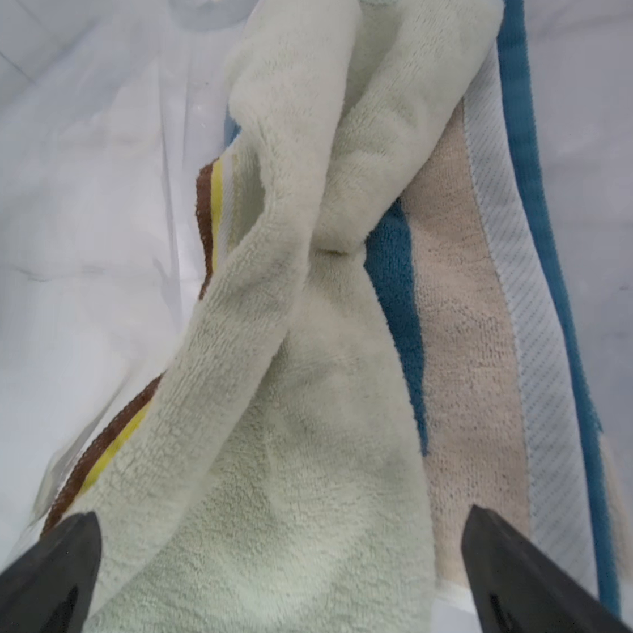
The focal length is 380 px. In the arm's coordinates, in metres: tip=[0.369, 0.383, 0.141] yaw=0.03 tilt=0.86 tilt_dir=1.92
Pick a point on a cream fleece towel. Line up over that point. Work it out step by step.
Cream fleece towel: at (215, 590)
Spot straight below the gripper: (362, 496)
Gap right in the image ≈ -0.053 m
Gap up in the image ≈ -0.032 m
Image right, in the arm's axes = (cos(yaw), sin(yaw)) = (cos(0.03), sin(0.03)) = (1.000, 0.030)
Image up, in the arm's axes = (-sin(yaw), cos(yaw)) = (-0.030, 1.000)
Move = gap right × image right + gap up × image up = -0.053 × (1.000, 0.030) + (-0.032) × (-0.030, 1.000) = (-0.052, -0.034) m
Goal = tip + move = (0.369, 0.383) + (-0.052, -0.034) = (0.317, 0.349) m
Distance to move = √((-0.052)² + (-0.034)²) = 0.062 m
Lined up before moving (within 0.02 m)? 0.062 ≥ 0.02, so no
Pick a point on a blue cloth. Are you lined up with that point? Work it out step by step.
Blue cloth: at (532, 174)
Spot straight below the gripper: (362, 496)
Gap right in the image ≈ 0.103 m
Gap up in the image ≈ 0.151 m
Image right, in the arm's axes = (cos(yaw), sin(yaw)) = (cos(0.03), sin(0.03)) = (1.000, 0.030)
Image up, in the arm's axes = (-sin(yaw), cos(yaw)) = (-0.030, 1.000)
Move = gap right × image right + gap up × image up = 0.103 × (1.000, 0.030) + 0.151 × (-0.030, 1.000) = (0.098, 0.154) m
Goal = tip + move = (0.369, 0.383) + (0.098, 0.154) = (0.467, 0.537) m
Distance to move = √(0.098² + 0.154²) = 0.183 m
Lined up (within 0.02 m)? 0.183 ≥ 0.02, so no
